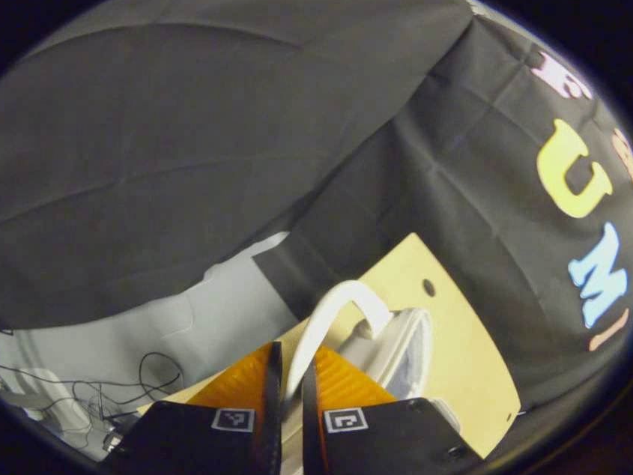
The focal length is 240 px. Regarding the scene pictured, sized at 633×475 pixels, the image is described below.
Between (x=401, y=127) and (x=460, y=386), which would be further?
(x=401, y=127)

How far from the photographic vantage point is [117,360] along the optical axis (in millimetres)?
594

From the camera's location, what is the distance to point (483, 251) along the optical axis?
81.8 cm

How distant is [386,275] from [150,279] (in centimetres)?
83.5

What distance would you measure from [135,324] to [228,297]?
1.758 ft

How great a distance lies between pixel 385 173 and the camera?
1034 millimetres

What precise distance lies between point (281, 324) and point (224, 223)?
0.752 metres

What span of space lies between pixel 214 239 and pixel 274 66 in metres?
0.705

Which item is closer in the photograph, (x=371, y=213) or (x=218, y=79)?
(x=218, y=79)

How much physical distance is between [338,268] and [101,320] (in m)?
1.234

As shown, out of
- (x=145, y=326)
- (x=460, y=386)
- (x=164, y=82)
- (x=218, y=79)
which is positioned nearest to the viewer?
(x=164, y=82)

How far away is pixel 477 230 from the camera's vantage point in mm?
825

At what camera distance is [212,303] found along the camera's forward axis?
110.2 centimetres

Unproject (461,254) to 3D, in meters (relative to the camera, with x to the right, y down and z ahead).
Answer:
(0.617, 0.076, 0.878)

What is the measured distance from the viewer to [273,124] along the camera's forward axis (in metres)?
0.599

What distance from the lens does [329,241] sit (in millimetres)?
1274

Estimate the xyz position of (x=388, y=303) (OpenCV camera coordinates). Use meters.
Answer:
(0.168, 0.170, 0.514)

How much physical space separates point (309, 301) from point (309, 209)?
615 mm

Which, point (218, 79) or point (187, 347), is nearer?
point (218, 79)

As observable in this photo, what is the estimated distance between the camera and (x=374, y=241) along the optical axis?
112.3 cm

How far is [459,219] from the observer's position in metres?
0.868

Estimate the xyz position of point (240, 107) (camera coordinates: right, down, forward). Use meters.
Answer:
(-0.171, -0.353, 0.470)

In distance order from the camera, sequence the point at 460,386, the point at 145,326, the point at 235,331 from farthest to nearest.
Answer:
the point at 235,331 → the point at 145,326 → the point at 460,386
